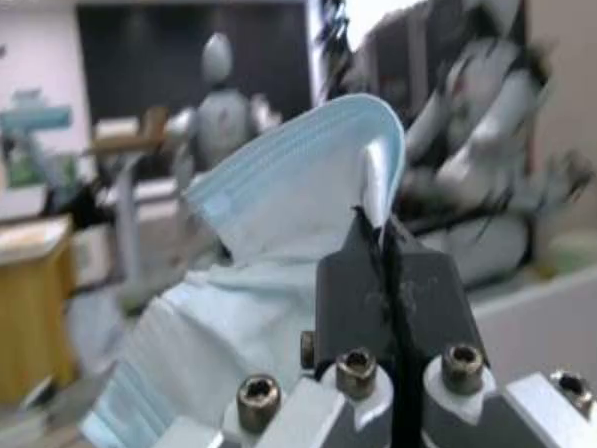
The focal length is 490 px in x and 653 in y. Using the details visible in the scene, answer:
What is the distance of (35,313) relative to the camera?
2.023 m

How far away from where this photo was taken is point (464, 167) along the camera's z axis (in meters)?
1.336

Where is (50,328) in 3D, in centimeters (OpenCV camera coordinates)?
(-100.8, 32.2, 204.1)

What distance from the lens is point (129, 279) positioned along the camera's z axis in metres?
3.105

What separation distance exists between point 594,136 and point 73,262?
2.428 meters

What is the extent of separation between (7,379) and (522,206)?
6.560 feet

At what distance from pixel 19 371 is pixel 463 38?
6.399ft

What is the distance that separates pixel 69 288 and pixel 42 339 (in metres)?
0.287

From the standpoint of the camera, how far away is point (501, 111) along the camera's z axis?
1.364 meters

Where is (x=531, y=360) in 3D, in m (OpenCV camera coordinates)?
(0.439, 0.193, 0.875)

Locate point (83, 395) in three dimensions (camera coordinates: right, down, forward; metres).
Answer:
(-0.842, 0.509, 1.953)

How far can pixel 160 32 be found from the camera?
21.235 ft

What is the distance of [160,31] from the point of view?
647.3cm

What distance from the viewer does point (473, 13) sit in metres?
1.569

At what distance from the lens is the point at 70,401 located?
6.270 ft

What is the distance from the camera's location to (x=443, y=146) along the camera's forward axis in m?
1.837
